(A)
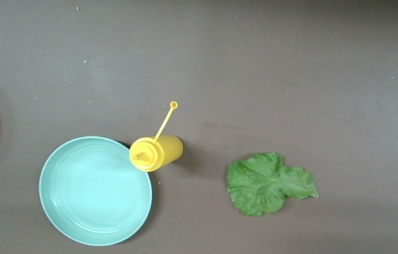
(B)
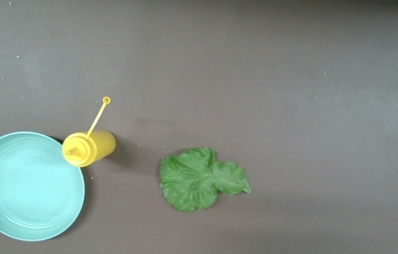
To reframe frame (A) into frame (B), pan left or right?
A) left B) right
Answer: B) right
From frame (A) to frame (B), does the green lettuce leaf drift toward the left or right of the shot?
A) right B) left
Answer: B) left
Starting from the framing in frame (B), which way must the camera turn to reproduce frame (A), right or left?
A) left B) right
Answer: A) left
